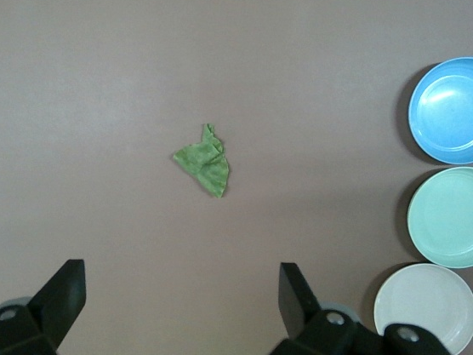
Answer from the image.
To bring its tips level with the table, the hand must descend 19 inches.
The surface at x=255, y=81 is 0 inches above the table.
